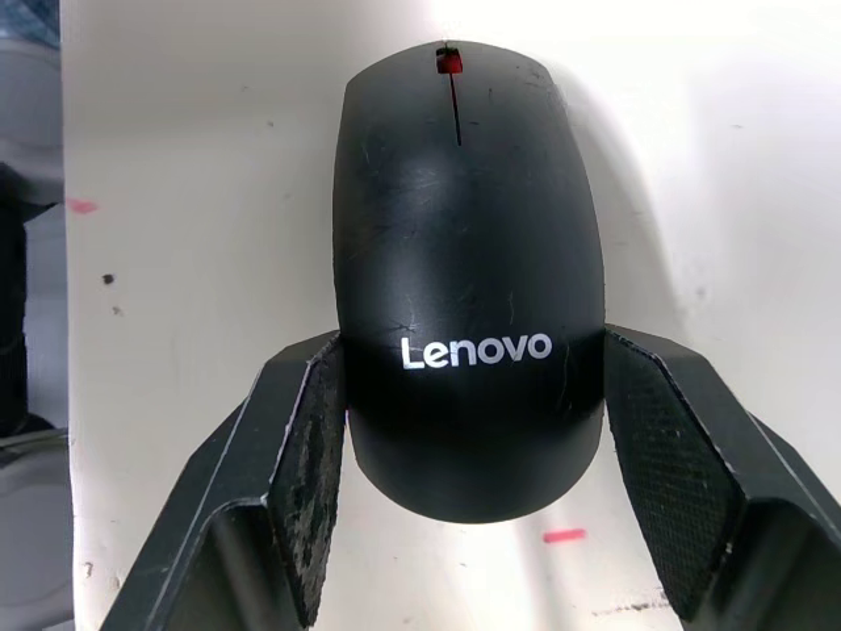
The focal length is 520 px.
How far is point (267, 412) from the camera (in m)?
0.064
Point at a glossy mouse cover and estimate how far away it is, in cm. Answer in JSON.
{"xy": [468, 250], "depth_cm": 8.9}
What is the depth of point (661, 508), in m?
0.071
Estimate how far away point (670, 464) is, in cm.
6.7
